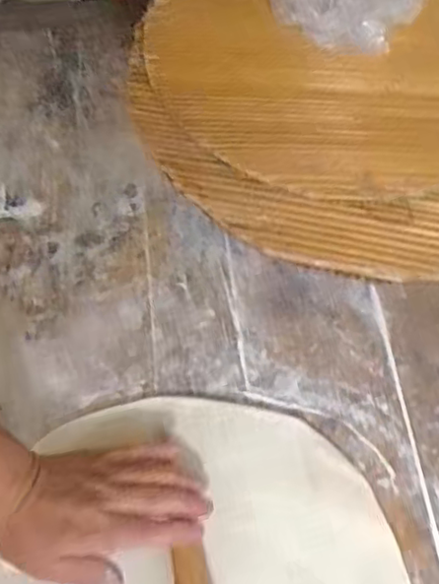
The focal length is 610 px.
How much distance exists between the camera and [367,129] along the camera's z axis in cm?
48.0

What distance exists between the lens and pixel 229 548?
21.32 inches

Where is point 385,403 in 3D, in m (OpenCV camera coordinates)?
(0.151, 0.096, 0.556)

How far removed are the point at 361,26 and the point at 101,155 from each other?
12.93 inches

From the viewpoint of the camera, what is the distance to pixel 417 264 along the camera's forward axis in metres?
0.444

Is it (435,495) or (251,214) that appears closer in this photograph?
(251,214)

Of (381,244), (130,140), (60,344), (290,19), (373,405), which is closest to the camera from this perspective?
(381,244)

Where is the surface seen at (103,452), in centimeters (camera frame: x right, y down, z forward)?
(-8.6, 12.0, 53.0)

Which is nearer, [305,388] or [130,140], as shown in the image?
[305,388]

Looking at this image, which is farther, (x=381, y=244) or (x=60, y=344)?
(x=60, y=344)

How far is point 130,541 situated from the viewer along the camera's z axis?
49.1cm

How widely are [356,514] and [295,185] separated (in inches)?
10.80

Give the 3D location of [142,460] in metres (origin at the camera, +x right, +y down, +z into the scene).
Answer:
(-0.056, 0.126, 0.525)

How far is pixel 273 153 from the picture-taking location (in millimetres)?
480

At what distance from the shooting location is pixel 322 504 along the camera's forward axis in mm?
535

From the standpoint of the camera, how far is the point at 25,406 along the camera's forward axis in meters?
0.593

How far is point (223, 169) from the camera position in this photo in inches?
19.05

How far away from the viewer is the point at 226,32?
0.537 metres

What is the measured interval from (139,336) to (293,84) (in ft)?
0.902

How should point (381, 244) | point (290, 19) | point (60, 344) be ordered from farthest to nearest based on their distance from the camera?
point (60, 344)
point (290, 19)
point (381, 244)

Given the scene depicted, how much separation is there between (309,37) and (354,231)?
7.32 inches

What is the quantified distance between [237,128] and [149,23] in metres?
0.156
